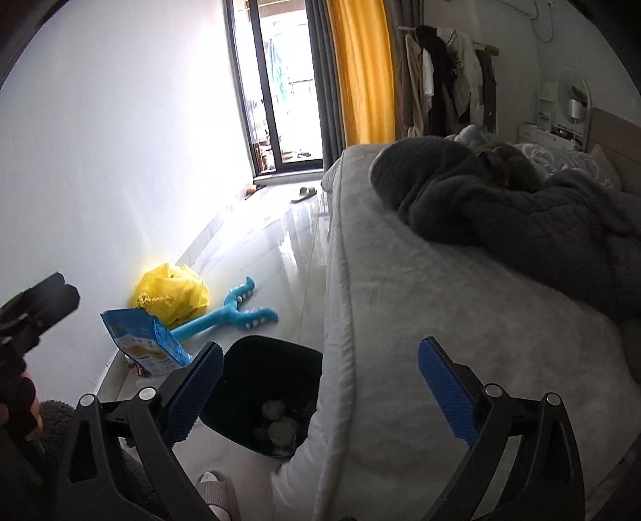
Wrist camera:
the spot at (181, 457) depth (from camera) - 47.4 cm
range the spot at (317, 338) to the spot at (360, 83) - 177.4 cm
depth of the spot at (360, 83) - 143.5 cm
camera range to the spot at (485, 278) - 31.8 cm
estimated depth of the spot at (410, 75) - 121.8 cm
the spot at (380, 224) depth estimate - 46.6 cm
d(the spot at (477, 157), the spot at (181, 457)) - 108.2 cm
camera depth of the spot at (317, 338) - 80.6 cm
